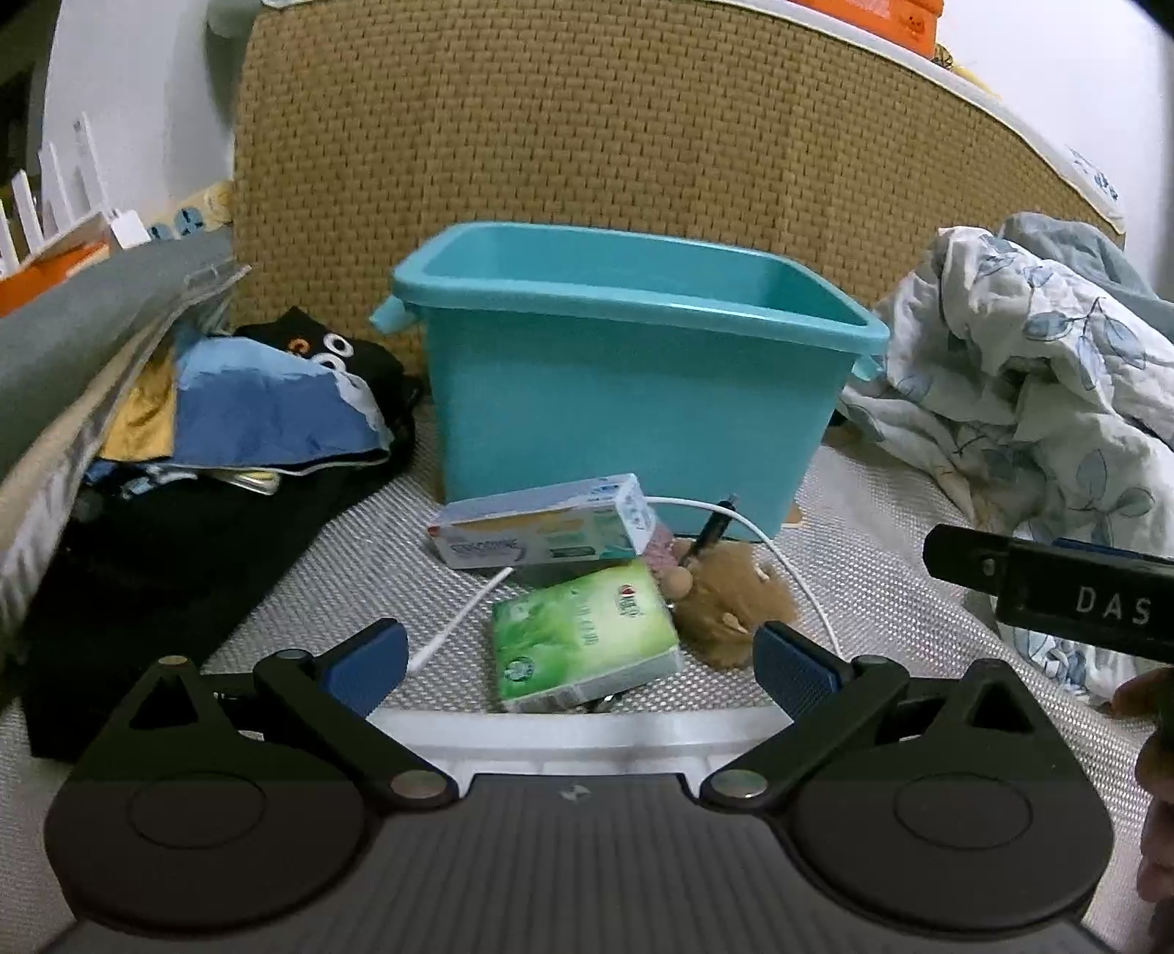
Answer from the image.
[request] To put the woven headboard at x=389, y=120 dead centre, is aiming the camera a bit more to the right the correct fix?
A) yes B) no
[reply] B
[request] Relative to the woven headboard at x=389, y=120, is steering to the right a move toward or away from it?
A) toward B) away from
[reply] B
